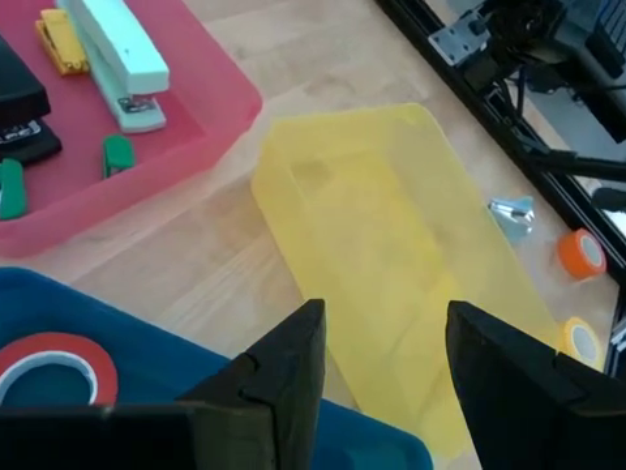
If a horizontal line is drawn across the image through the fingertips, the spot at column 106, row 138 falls above it.
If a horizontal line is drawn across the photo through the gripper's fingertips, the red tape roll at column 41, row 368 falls below it.
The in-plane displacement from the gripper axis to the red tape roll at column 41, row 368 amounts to 17.6 cm to the left and 8.9 cm down.
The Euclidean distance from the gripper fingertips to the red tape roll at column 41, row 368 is 21.8 cm.
